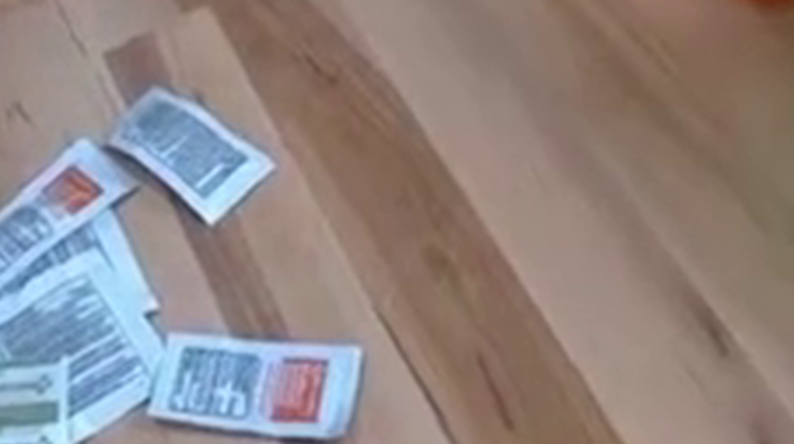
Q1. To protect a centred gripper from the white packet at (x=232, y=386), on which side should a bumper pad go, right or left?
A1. left

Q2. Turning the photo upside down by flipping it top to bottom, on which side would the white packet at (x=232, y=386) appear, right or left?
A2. left

